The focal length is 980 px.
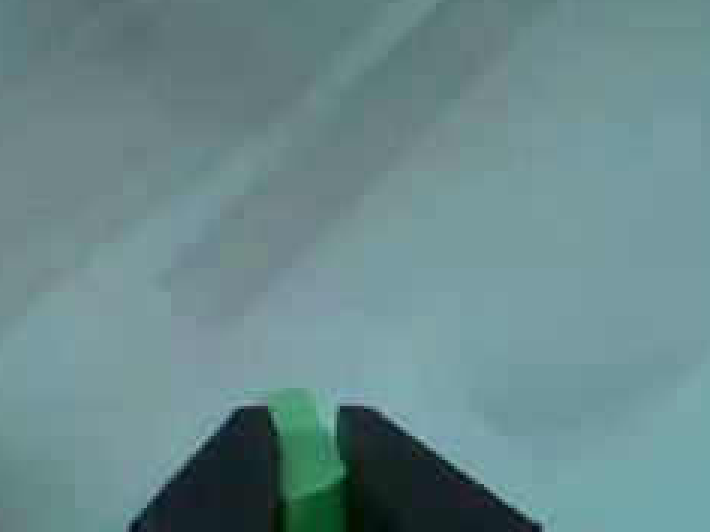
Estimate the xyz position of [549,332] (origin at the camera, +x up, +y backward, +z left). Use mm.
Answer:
(-12, -186, -35)

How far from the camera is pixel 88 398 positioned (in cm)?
17.5

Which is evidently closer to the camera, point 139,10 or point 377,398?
point 139,10

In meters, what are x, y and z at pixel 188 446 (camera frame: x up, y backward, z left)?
(-0.034, -0.183, 0.032)

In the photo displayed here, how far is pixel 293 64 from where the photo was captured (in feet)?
0.514

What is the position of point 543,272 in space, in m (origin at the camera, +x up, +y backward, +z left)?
(-0.001, -0.181, -0.033)

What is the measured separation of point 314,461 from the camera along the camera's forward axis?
9.4cm

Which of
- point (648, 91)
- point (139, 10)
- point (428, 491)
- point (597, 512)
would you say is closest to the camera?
point (428, 491)

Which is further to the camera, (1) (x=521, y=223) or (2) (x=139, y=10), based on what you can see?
(1) (x=521, y=223)

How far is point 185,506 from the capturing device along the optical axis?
0.077m

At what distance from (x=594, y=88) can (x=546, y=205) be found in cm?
2.1

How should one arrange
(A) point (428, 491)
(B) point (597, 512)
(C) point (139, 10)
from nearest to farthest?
(A) point (428, 491)
(C) point (139, 10)
(B) point (597, 512)

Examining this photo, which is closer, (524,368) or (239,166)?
(239,166)

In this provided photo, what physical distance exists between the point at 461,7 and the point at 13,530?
128mm

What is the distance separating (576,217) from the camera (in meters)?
0.177

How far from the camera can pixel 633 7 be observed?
0.536ft

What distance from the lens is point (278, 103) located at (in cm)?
15.9

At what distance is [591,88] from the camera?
0.550 feet

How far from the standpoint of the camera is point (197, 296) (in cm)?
17.0

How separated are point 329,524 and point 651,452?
128 millimetres

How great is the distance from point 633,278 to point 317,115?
67 millimetres

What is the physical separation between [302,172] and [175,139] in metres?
0.022
